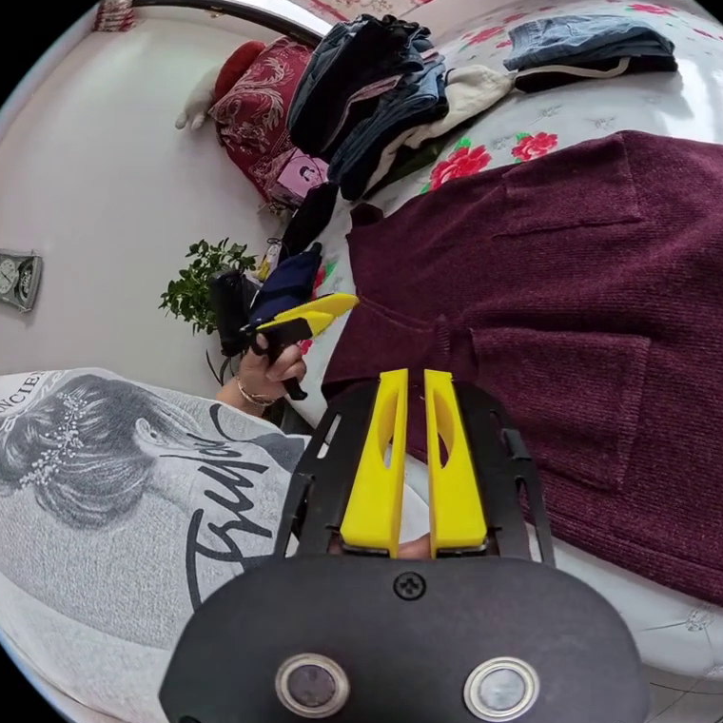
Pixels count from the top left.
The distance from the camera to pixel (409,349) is 17 in.
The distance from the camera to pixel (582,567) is 6 in.
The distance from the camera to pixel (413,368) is 16 in.
